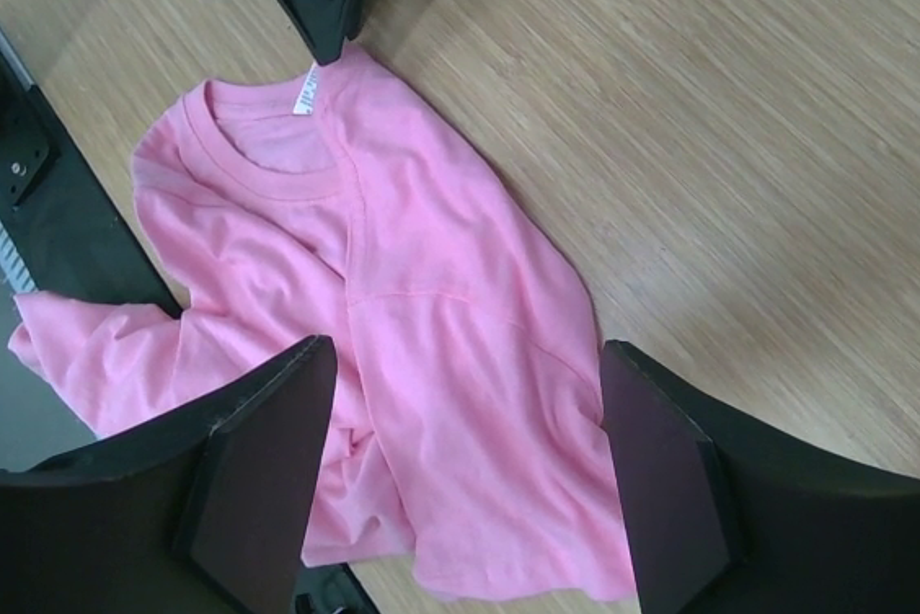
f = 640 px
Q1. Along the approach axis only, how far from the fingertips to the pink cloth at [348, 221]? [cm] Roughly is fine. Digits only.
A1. 19

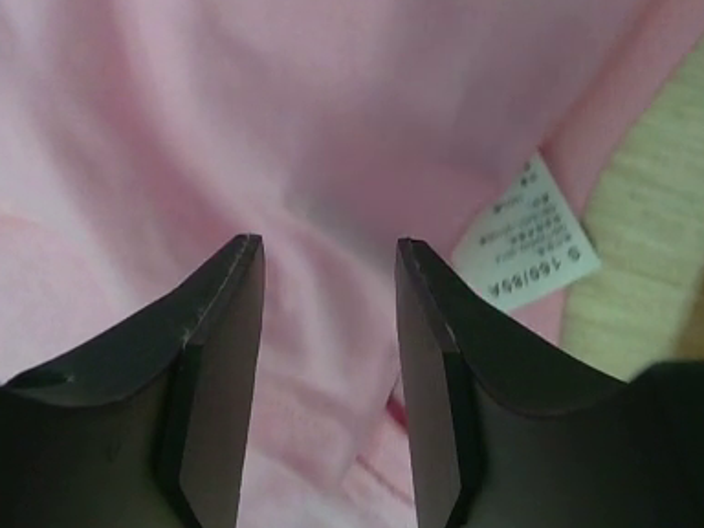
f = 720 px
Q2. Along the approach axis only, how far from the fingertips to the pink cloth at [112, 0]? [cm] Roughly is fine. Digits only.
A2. 7

